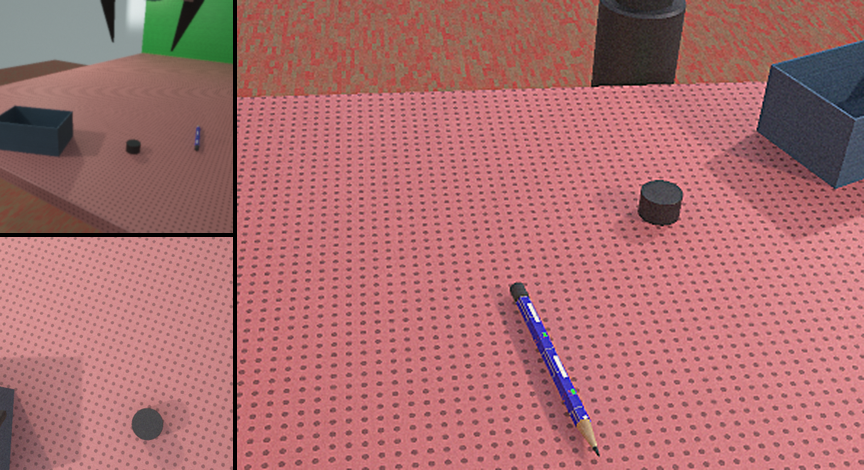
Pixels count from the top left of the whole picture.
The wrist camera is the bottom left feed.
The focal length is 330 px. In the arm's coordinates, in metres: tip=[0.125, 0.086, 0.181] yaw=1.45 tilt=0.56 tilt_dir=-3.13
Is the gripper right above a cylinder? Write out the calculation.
Cylinder: at (147, 424)
Spot straight below the gripper: (147, 416)
Offset right in the image ≈ 0.000 m
Offset up in the image ≈ -0.008 m
Image right, in the arm's axes = (cos(yaw), sin(yaw)) = (cos(1.45), sin(1.45)) = (0.121, 0.993)
Image up, in the arm's axes = (-sin(yaw), cos(yaw)) = (-0.993, 0.121)
Move = offset right · image right + offset up · image up = 0.000 · (0.121, 0.993) + (-0.008) · (-0.993, 0.121) = (0.008, -0.001) m
Goal = tip + move = (0.125, 0.086) + (0.008, -0.001) = (0.133, 0.085) m
Length of the move = √(0.008² + (-0.001)²) = 0.008 m
Lined up (within 0.02 m)? 0.008 < 0.02, so yes
